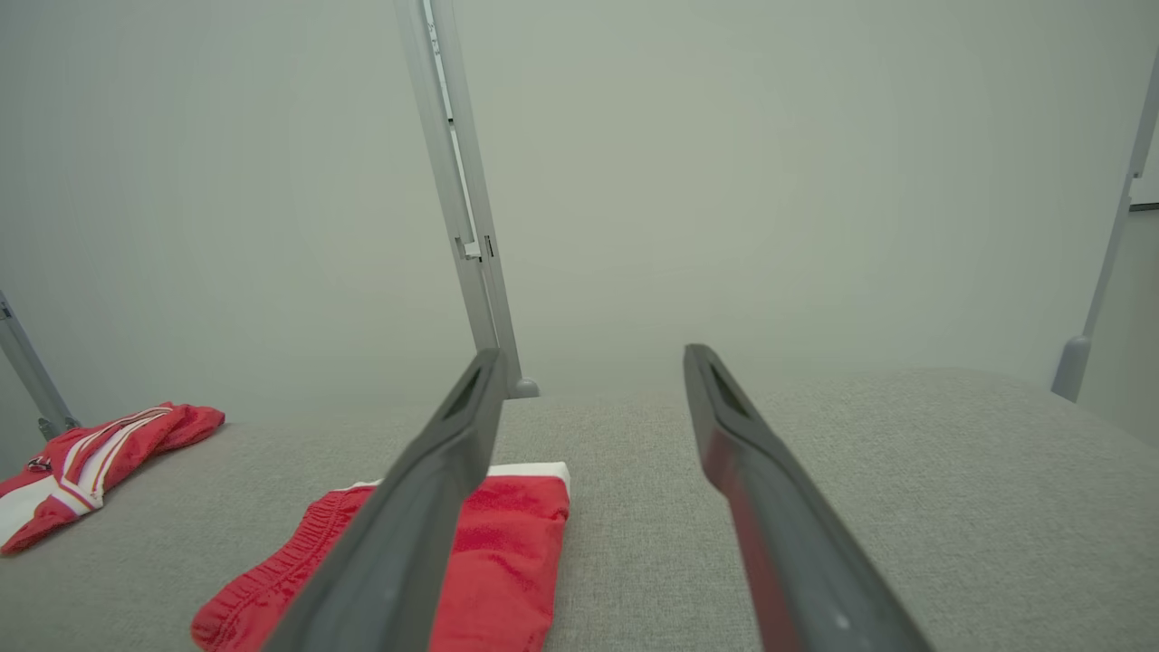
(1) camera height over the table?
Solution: 226 mm
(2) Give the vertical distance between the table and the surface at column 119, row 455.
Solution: 19 mm
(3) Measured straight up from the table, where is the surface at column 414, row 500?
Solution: 181 mm
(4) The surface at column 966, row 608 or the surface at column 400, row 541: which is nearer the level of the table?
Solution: The surface at column 966, row 608
